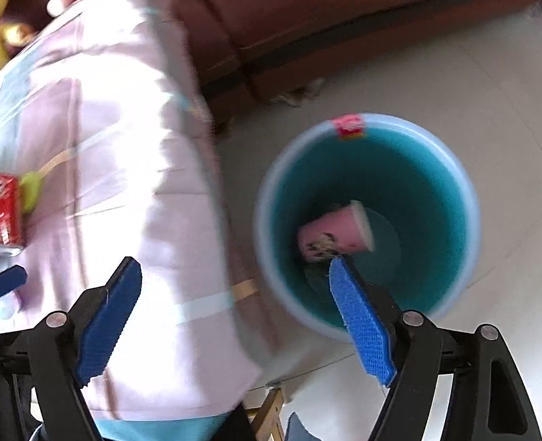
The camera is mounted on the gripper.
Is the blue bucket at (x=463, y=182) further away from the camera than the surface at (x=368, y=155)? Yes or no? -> No.
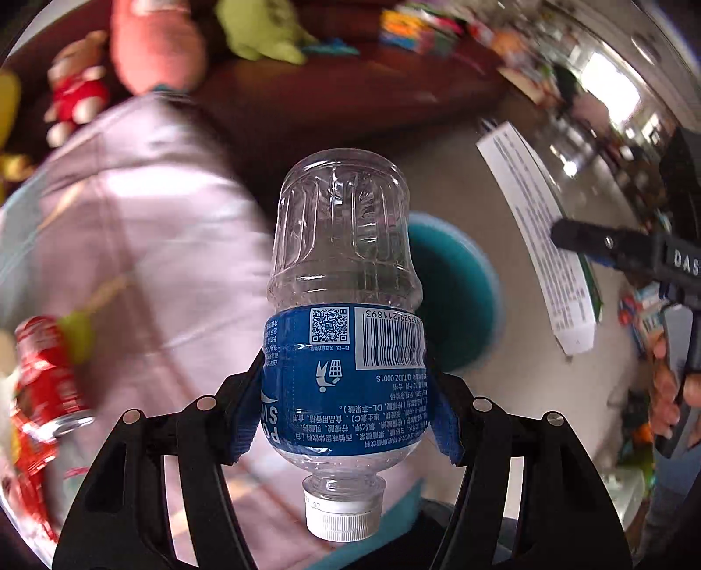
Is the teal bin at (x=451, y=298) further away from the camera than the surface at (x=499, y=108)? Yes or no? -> No.
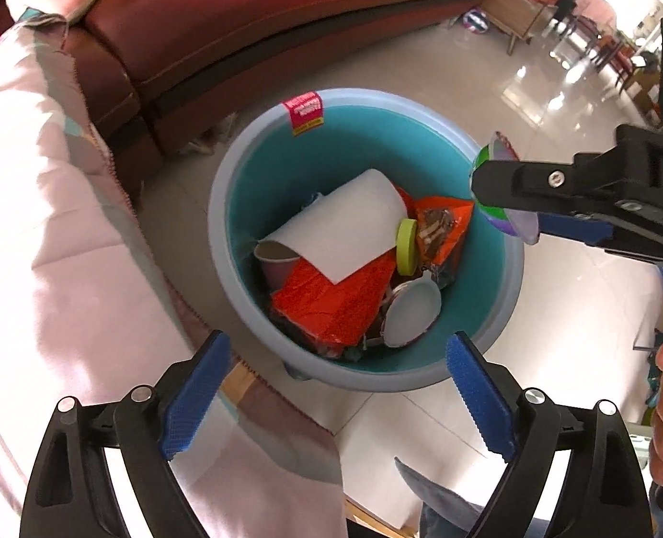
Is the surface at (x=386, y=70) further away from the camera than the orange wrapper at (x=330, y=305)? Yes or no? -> Yes.
